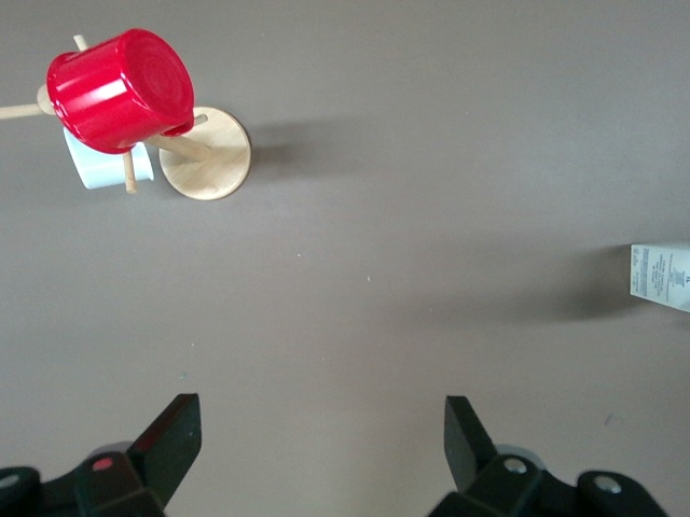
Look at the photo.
I'm checking: the surface at <212, 316> further than 30 centimeters from the camera? (Y/N)

Y

Find the distance between the surface at <336, 168> and the surface at <115, 363>. Use centimetres.

around 43.8 centimeters

From where this photo was taken, how far away is the surface at <580, 16> (centimetres)?

around 53.7 centimeters

Estimate, in the real 3D scene, the distance from the surface at <212, 316> to the surface at <580, 16>. Use centimetres.

around 64.1 centimeters

